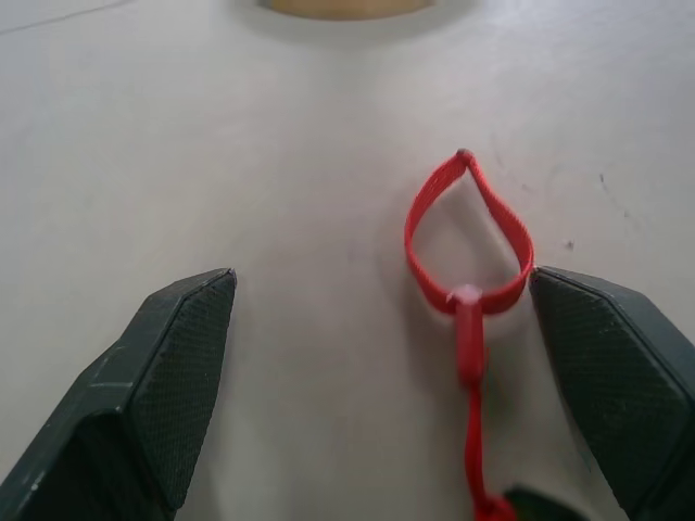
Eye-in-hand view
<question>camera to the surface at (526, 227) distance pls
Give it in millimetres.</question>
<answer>~111 mm.</answer>
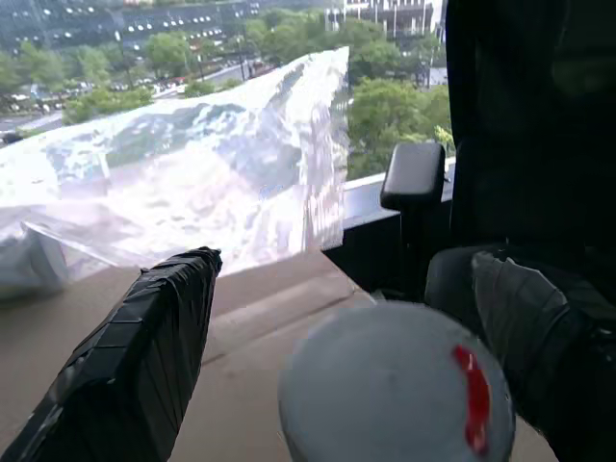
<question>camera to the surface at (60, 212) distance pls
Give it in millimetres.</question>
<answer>~278 mm.</answer>
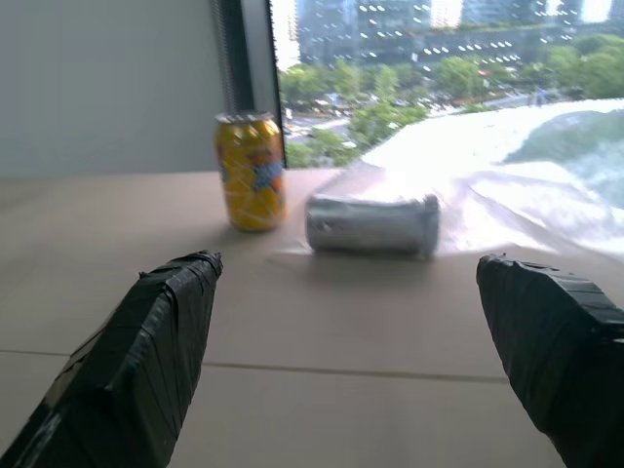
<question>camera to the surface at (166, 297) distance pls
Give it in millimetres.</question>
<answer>~70 mm.</answer>
